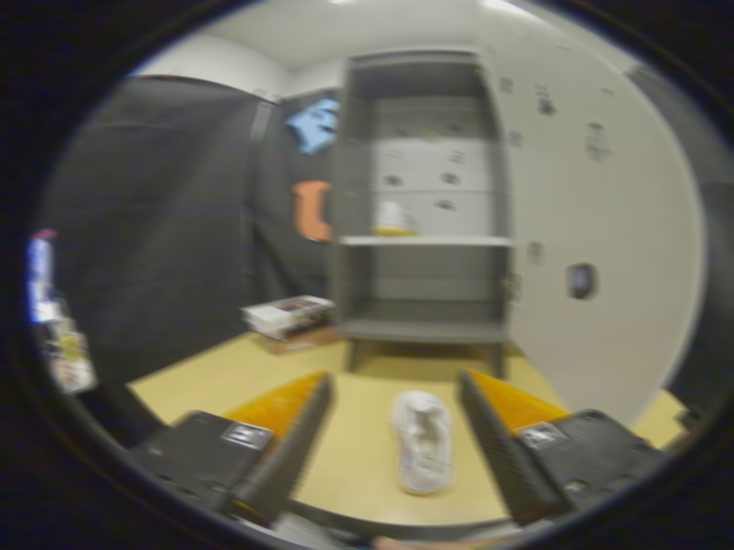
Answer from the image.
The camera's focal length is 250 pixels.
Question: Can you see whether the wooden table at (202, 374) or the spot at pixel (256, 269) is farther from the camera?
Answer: spot at pixel (256, 269)

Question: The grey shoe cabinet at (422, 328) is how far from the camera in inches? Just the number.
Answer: 18.5

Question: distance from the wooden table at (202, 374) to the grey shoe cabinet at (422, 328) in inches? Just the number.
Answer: 21.4

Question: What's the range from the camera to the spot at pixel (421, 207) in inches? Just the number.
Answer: 26.8

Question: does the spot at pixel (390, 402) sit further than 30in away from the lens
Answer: No.

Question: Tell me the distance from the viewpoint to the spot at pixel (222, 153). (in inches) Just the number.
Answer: 32.6

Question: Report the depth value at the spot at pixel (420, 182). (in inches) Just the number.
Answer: 26.4

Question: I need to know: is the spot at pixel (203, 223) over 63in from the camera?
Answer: No.

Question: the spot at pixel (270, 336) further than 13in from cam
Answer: Yes.

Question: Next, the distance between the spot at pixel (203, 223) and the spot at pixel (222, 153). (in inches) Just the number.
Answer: 14.9

